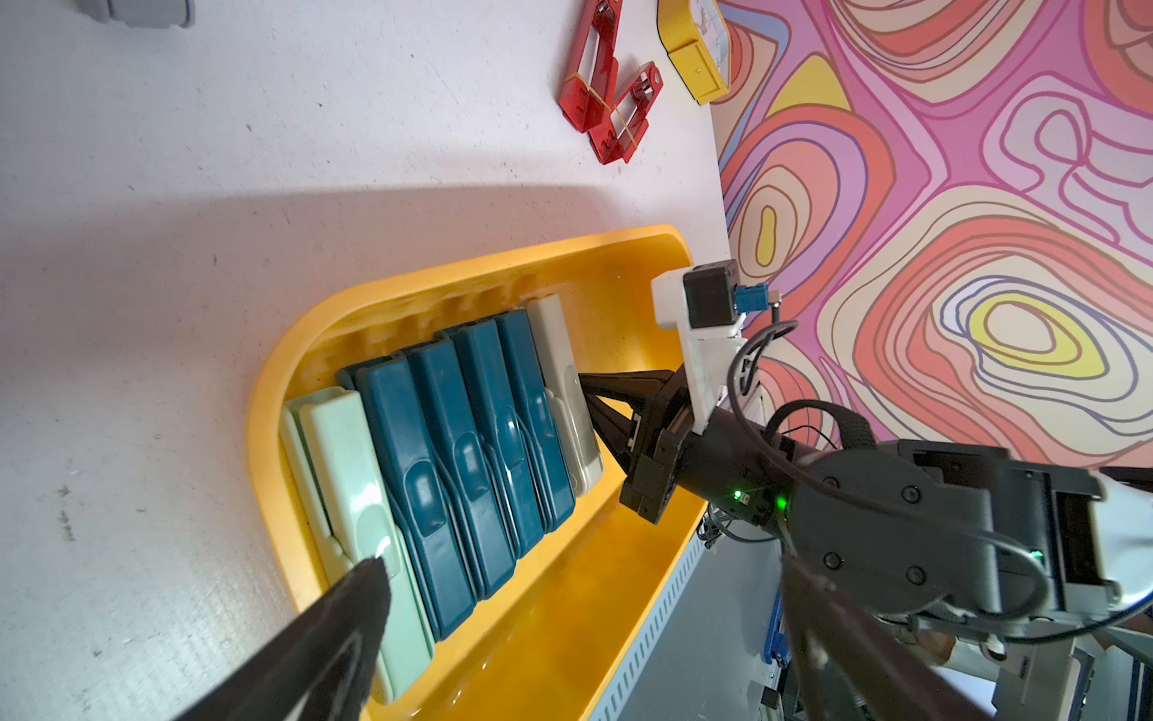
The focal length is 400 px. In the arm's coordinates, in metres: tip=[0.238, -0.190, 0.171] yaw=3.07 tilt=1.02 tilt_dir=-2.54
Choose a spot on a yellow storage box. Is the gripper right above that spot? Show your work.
Yellow storage box: at (530, 659)
Where the gripper would land: (354, 501)
Error right in the picture ~ 0.114 m
Error up in the picture ~ -0.114 m
Picture right, in the arm's axes = (cos(yaw), sin(yaw)) = (cos(3.07), sin(3.07)) = (-0.997, 0.072)
Picture up, in the arm's axes = (-sin(yaw), cos(yaw)) = (-0.072, -0.997)
Move = error right * picture right + error up * picture up = 0.114 * (-0.997, 0.072) + (-0.114) * (-0.072, -0.997) = (-0.105, 0.122) m
Target = tip + move = (0.238, -0.190) + (-0.105, 0.122) = (0.133, -0.068) m
Length of the move = sqrt((-0.105)**2 + 0.122**2) = 0.161 m
Lined up (within 0.02 m)? 0.161 >= 0.02, so no
